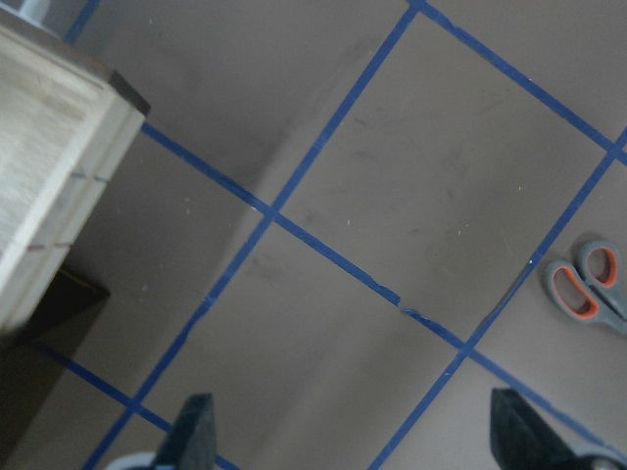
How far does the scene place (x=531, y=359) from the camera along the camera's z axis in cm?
45.9

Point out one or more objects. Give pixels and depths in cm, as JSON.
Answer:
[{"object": "scissors", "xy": [588, 284], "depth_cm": 44.3}]

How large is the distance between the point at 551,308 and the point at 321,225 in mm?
244

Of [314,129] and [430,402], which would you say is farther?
[430,402]

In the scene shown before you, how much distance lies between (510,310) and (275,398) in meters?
0.251

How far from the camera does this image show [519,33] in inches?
16.57

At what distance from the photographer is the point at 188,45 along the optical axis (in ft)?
1.368

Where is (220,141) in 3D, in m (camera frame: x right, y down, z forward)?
(-0.088, -0.090, 0.427)

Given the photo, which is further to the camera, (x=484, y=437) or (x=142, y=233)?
(x=484, y=437)

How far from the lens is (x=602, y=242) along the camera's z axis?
1.439 feet

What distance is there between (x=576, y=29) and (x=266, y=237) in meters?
0.349

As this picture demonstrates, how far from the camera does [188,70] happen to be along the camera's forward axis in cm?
41.9

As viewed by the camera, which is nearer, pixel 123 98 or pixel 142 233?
pixel 123 98

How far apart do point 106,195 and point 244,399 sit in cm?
24.0

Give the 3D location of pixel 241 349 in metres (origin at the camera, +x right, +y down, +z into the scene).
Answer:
(-0.073, 0.111, 0.451)

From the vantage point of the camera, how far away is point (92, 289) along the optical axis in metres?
0.434

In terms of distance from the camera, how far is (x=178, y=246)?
438mm

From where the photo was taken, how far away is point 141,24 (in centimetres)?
41.4
